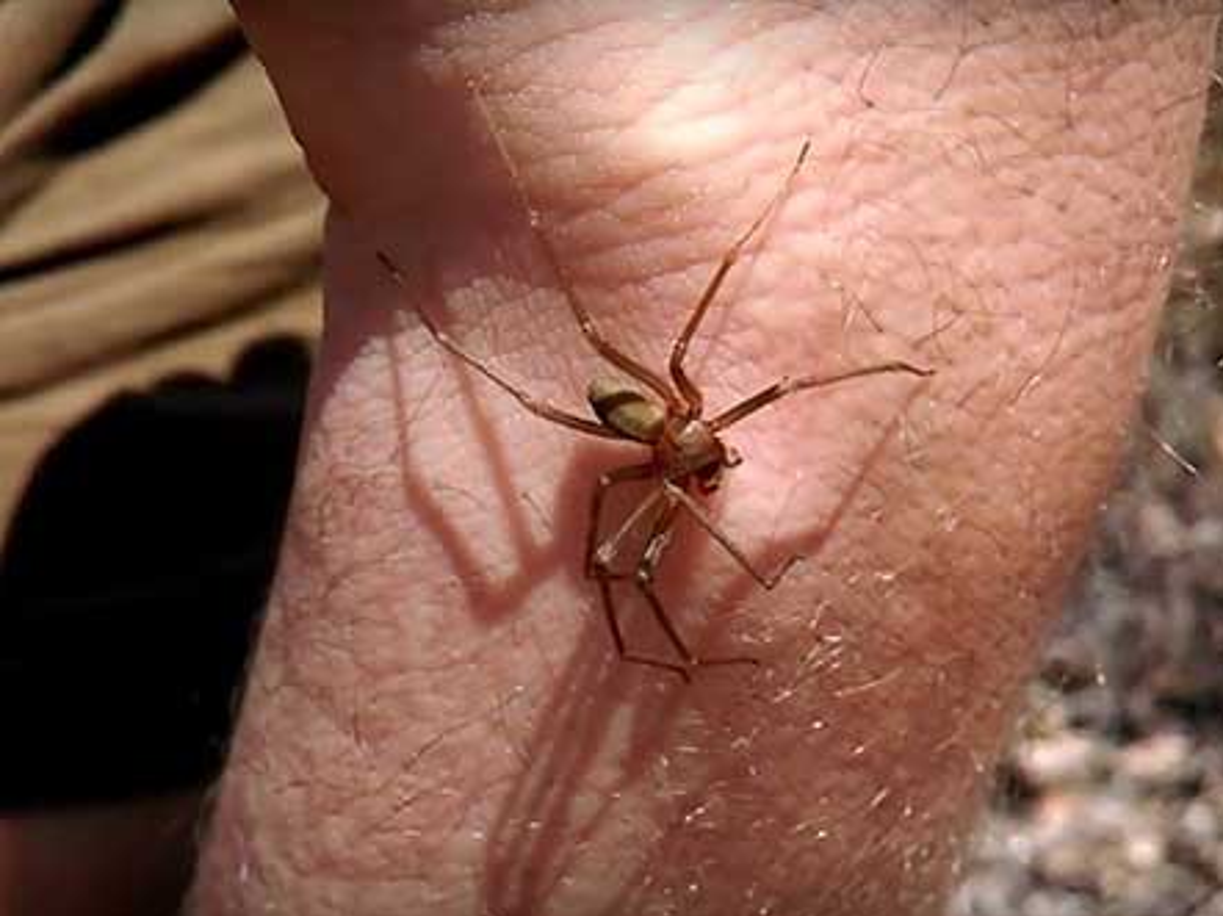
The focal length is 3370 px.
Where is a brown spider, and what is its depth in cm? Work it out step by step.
Position in the image: (648, 424)
Edges: (477, 98), (731, 662)
Apparent span = sqrt((731 - 477)^2 + (662 - 98)^2) = 619 px
Real span: about 4.7 cm
Distance = focal length * real span / apparent span = 3370 * 4.7 / 619 = 25.6 cm
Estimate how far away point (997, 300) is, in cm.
26.1
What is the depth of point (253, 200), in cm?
34.2
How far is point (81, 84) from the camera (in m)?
0.333
